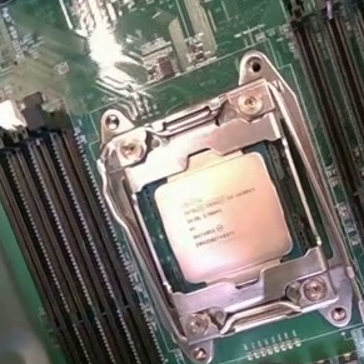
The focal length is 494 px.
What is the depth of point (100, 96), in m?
0.184
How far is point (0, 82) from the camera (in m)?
0.189
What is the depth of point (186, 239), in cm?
18.0
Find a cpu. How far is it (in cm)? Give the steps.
Location: (219, 216)
Opposite edges: (168, 238), (279, 196)
Apparent size = √((279 − 168)² + (238 − 196)²) = 119 px
Physical size ≈ 4.3 cm
Depth = focal length × physical size / apparent size = 494 × 4.3 / 119 = 17.9 cm
